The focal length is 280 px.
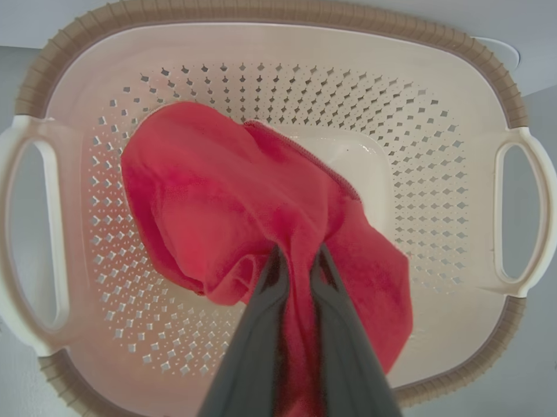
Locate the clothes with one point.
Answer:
[206, 197]

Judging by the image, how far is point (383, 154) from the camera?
23.2 cm

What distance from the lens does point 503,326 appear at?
0.466 feet

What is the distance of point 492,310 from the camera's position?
0.150 metres

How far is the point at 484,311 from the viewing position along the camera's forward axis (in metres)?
0.153

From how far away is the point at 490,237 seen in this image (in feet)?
0.517

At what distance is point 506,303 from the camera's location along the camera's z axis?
0.476 ft

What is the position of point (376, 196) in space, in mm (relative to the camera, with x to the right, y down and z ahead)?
(84, -10, 239)

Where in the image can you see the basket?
(438, 109)

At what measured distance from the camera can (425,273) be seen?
19.4cm

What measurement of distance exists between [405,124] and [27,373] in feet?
1.276

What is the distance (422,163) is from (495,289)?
9.7cm

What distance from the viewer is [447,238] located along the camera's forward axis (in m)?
0.184

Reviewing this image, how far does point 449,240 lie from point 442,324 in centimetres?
5.5

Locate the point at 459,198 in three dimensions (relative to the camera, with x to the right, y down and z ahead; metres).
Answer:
(0.119, -0.007, 0.177)

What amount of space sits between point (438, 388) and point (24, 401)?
0.349 meters
